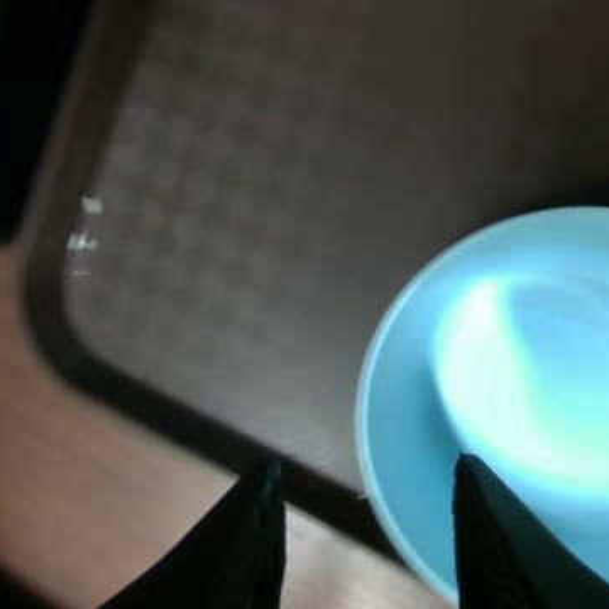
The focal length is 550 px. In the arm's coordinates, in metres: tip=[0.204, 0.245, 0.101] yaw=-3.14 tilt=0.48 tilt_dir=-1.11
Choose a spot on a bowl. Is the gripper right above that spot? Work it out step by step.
Bowl: at (592, 354)
Going straight down, the gripper lands at: (416, 409)
Error right in the picture: about 0.058 m
Error up in the picture: about 0.017 m
Picture right, in the arm's axes = (cos(yaw), sin(yaw)) = (cos(-3.14), sin(-3.14)) = (-1.000, -0.002)
Picture up, in the arm's axes = (-sin(yaw), cos(yaw)) = (0.002, -1.000)
Move = error right * picture right + error up * picture up = 0.058 * (-1.000, -0.002) + 0.017 * (0.002, -1.000) = (-0.058, -0.017) m
New position = tip + move = (0.204, 0.245) + (-0.058, -0.017) = (0.146, 0.228) m
Distance to move = sqrt((-0.058)^2 + (-0.017)^2) = 0.060 m
Lined up (within 0.02 m)? 0.060 >= 0.02, so no
